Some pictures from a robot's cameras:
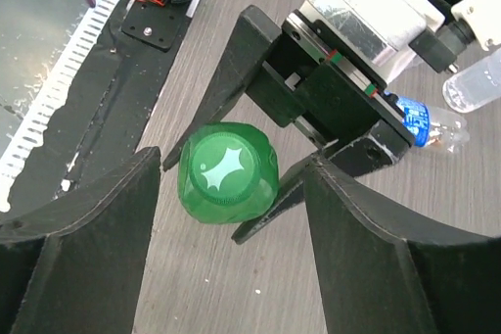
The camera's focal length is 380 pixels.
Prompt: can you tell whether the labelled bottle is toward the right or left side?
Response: right

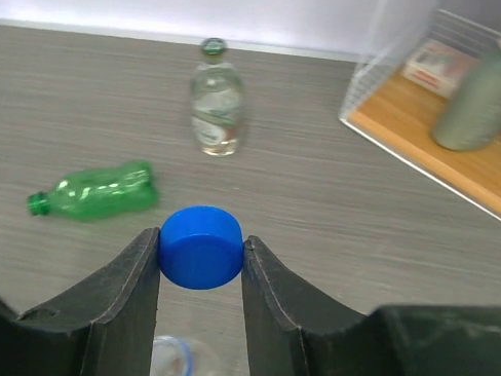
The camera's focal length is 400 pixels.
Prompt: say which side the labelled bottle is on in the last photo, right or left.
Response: left

